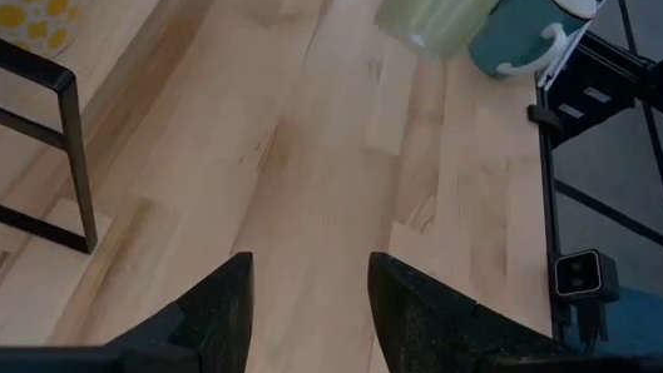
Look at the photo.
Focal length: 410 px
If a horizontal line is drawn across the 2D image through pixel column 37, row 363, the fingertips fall above it.
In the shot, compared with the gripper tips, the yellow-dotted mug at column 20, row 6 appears higher.
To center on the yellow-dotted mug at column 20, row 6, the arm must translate left.
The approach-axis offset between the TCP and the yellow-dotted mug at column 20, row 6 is 0.081 m.
